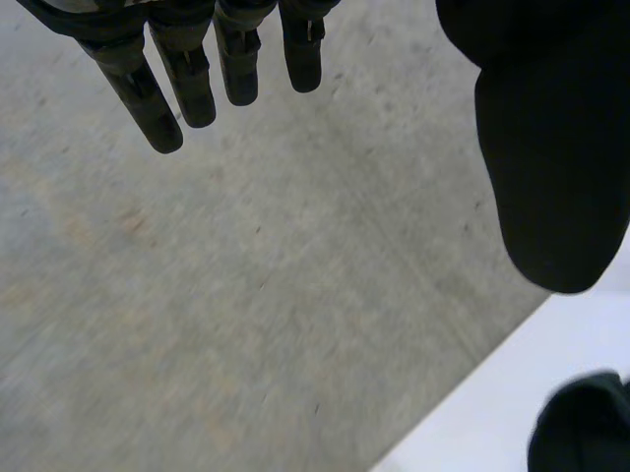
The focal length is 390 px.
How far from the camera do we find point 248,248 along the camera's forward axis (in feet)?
1.543

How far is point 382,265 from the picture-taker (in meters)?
0.505

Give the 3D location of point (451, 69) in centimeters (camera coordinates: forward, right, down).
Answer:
(56.0, 19.8, -24.8)

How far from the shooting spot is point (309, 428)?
0.462 meters

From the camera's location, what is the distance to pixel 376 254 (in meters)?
0.505

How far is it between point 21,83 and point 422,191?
50.0cm

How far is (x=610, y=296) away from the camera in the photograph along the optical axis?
47.1 centimetres

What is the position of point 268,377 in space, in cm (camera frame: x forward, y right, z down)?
(45.8, -5.7, 16.4)

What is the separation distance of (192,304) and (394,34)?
0.459 metres

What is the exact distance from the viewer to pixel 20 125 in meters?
0.426

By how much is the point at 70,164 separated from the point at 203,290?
0.207 metres

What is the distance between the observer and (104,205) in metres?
0.438

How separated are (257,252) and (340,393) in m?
0.202

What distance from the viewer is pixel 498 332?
20.81 inches

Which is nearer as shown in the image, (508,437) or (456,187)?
(508,437)

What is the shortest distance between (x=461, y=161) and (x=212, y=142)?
341 mm

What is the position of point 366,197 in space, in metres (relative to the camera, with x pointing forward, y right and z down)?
(0.511, 0.067, -0.056)

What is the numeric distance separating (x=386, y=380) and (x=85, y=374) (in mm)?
348

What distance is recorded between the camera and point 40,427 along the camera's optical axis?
399mm
